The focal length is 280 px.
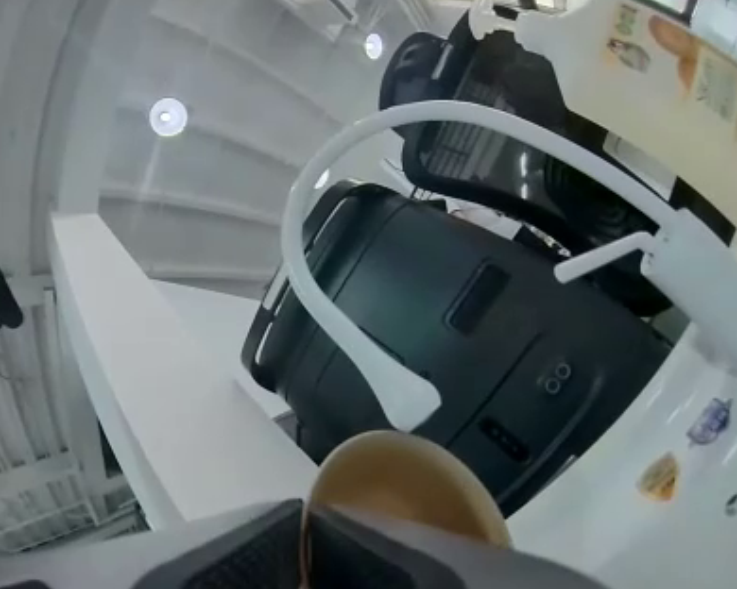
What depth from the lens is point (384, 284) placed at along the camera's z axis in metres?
0.499

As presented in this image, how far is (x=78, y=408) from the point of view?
1.286 meters

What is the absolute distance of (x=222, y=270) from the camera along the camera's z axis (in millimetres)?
4739

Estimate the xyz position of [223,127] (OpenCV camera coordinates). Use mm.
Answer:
(-1924, -2509, 3665)

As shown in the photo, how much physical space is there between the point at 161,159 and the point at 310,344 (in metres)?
4.125

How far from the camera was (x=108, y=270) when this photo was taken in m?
0.659

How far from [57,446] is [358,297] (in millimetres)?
2929

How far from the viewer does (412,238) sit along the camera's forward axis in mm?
506

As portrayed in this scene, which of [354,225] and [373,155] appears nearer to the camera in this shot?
[354,225]

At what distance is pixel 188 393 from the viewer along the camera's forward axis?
1.378 ft

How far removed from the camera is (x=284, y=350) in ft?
1.814

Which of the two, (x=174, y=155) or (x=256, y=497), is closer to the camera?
(x=256, y=497)

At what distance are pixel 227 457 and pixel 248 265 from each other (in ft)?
17.108

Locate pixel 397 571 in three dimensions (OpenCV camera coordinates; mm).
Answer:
(11, 67, 50)

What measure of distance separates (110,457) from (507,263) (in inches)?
127.76

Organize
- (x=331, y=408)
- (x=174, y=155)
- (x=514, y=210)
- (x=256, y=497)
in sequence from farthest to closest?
1. (x=174, y=155)
2. (x=514, y=210)
3. (x=331, y=408)
4. (x=256, y=497)

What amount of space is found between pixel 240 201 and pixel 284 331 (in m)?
4.680

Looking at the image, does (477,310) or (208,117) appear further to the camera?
(208,117)

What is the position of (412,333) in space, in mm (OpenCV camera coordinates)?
(72, 60, 460)

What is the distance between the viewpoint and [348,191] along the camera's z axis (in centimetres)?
52.6

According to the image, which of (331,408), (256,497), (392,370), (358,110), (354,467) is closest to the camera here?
(354,467)

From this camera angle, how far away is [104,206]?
272.9 cm

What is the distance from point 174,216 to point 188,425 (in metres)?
4.331
